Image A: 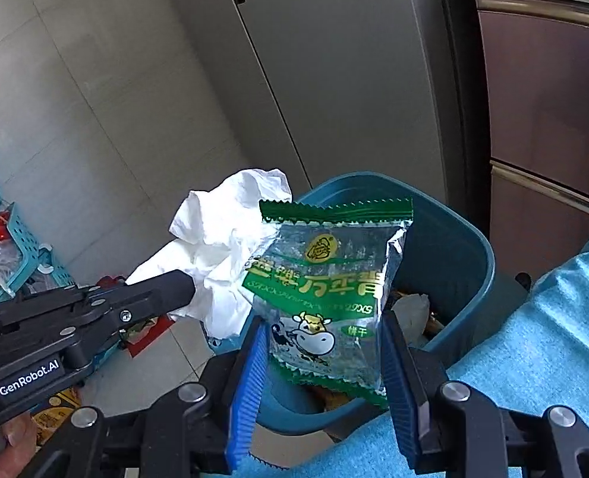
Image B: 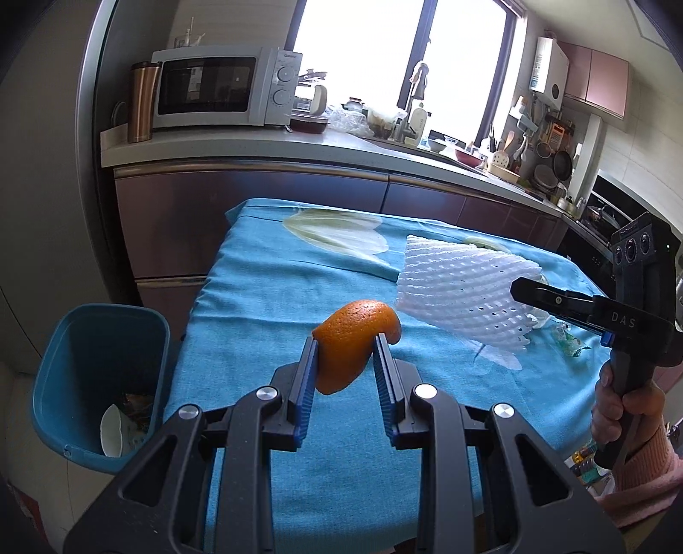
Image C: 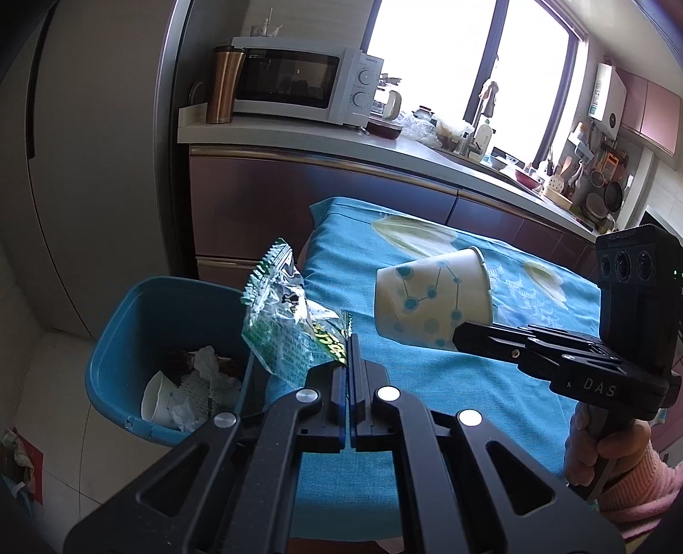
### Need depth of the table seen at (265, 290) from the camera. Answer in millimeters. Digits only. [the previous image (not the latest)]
253

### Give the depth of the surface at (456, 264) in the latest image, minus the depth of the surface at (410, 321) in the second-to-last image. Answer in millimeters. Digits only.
-94

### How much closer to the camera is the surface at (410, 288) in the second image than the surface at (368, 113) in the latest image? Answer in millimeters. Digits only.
513

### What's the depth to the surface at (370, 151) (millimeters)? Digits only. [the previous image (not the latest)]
620

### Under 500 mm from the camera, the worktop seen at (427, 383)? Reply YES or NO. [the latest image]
YES

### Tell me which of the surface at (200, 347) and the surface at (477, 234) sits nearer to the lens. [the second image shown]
surface at (200, 347)

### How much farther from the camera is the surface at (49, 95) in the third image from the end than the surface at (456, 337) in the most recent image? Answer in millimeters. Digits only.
785

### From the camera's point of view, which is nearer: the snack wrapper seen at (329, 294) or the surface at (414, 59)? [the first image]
snack wrapper seen at (329, 294)

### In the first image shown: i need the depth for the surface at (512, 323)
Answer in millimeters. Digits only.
134

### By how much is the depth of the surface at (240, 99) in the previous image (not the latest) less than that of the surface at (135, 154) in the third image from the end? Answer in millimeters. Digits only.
643

